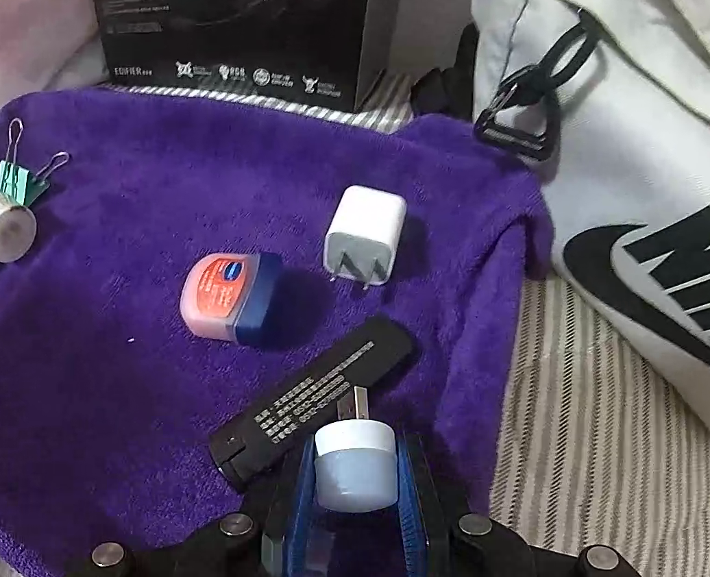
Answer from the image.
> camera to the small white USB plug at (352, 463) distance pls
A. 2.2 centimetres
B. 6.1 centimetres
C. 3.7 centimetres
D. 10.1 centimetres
D
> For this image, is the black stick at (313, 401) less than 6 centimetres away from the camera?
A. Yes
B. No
B
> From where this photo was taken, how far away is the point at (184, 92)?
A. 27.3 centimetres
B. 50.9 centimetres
A
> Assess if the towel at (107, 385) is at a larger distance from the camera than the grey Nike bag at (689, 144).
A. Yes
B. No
A
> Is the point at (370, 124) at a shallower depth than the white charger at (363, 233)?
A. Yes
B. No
B
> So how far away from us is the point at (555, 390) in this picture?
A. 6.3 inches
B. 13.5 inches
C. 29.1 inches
A
